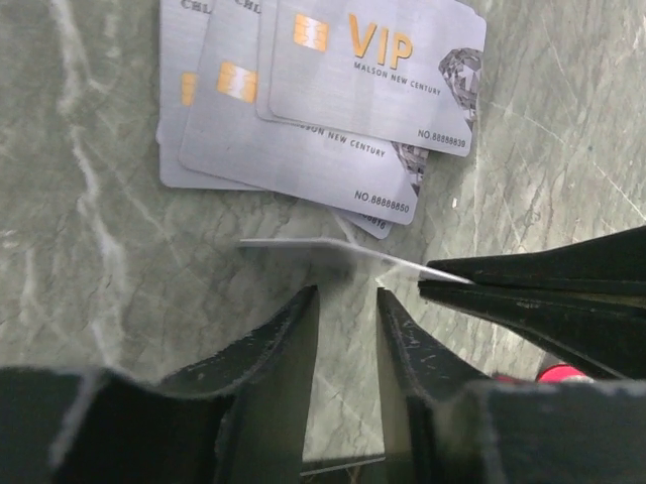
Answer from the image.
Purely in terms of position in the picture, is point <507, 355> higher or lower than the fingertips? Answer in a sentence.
In the picture, point <507, 355> appears lower than the fingertips.

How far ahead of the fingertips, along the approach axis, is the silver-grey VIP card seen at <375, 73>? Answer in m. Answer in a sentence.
Only counting the approach direction, the silver-grey VIP card seen at <375, 73> is forward of the fingertip plane by 0.056 m.

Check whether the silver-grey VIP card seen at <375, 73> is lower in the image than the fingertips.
No.

